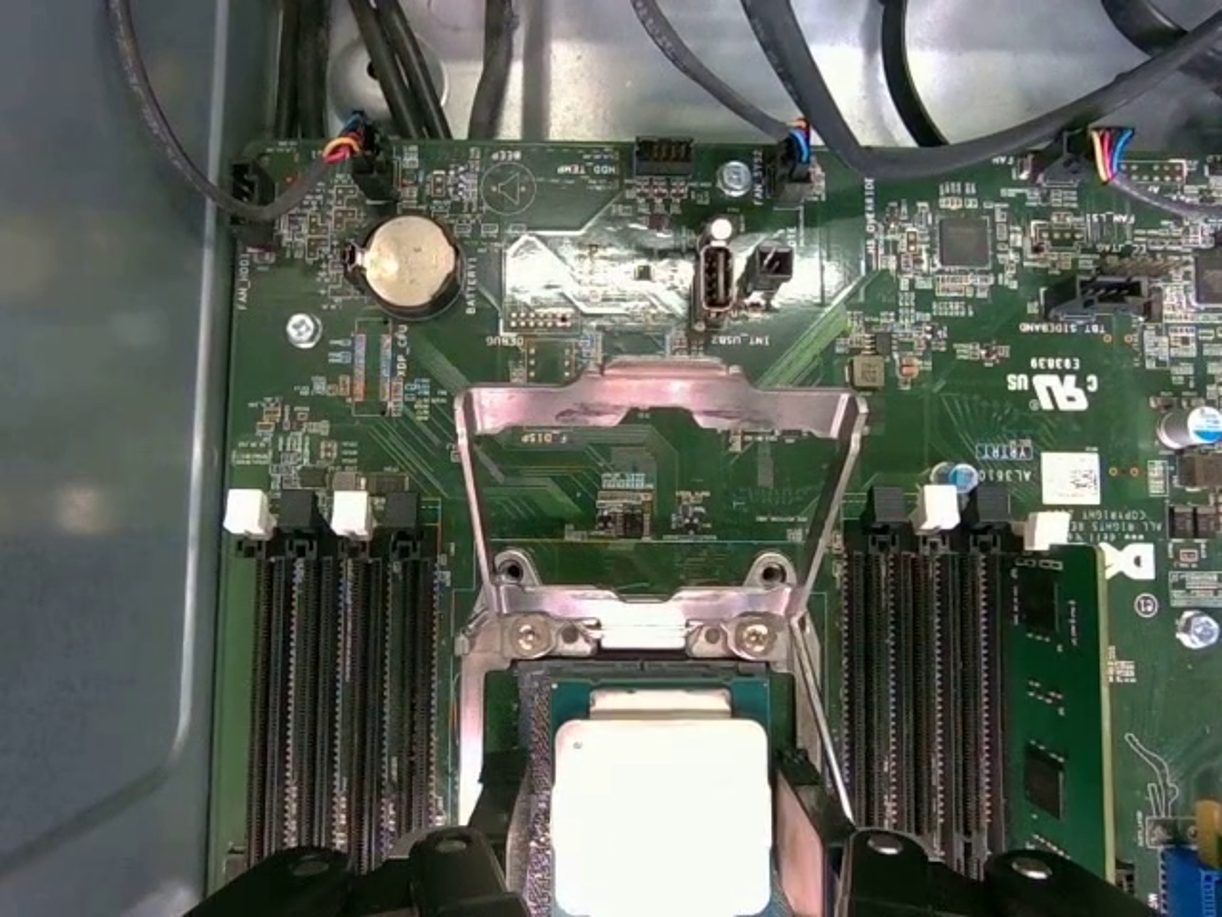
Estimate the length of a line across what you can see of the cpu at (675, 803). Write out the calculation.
Real span ≈ 4.0 cm
Edges: (550, 803), (770, 803)
Apparent span = 770 - 550 = 220 px
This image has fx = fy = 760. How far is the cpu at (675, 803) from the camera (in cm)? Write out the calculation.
Distance = focal length × real span / apparent span = 760 × 4.0 / 220 = 13.8 cm
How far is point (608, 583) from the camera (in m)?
0.162
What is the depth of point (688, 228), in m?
0.168
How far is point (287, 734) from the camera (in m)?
0.158
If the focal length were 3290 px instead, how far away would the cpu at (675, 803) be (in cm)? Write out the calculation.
Distance = focal length × real span / apparent span = 3290 × 4.0 / 220 = 59.8 cm
